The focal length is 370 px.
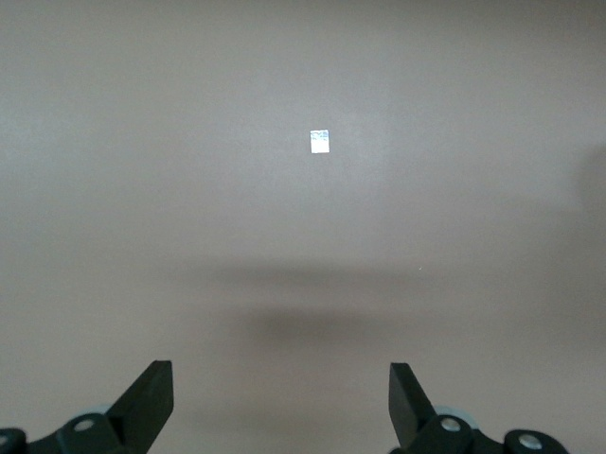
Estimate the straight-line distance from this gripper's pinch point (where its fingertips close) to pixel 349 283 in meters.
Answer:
0.361

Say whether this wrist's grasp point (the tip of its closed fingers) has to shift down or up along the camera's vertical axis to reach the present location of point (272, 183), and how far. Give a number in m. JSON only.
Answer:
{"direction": "up", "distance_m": 0.129}

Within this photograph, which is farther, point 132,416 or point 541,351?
point 541,351

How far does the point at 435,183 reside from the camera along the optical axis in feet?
1.634

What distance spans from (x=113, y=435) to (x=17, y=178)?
57.3cm

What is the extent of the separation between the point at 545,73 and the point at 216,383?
62.7 centimetres

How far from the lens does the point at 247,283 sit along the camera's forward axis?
52.5 cm

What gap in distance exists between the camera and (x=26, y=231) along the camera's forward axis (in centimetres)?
53.2

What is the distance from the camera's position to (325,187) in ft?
1.658

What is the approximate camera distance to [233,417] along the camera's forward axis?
0.548m

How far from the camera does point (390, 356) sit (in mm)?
527

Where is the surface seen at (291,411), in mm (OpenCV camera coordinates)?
(-22, 269, 543)

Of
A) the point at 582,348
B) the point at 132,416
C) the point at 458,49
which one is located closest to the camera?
the point at 132,416

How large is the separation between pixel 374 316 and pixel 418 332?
0.222 feet

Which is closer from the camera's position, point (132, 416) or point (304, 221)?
point (132, 416)

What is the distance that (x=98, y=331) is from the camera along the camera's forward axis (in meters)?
0.543

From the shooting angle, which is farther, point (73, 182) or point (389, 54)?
point (73, 182)

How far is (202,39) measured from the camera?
490 mm

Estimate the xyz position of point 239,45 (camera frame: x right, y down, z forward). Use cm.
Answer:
(-9.0, -24.9, 48.9)

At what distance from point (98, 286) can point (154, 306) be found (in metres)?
0.088

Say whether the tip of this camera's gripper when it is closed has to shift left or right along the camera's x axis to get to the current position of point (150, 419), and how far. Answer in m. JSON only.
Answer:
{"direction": "left", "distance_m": 0.045}

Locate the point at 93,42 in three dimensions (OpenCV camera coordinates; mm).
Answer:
(-291, -259, 497)

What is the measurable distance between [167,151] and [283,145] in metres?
0.163

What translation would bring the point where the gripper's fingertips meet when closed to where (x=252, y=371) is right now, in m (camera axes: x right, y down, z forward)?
(-0.069, 0.144, 0.375)

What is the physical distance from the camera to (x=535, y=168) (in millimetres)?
490

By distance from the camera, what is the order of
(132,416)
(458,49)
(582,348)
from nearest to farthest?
(132,416) → (458,49) → (582,348)

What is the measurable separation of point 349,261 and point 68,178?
0.418m
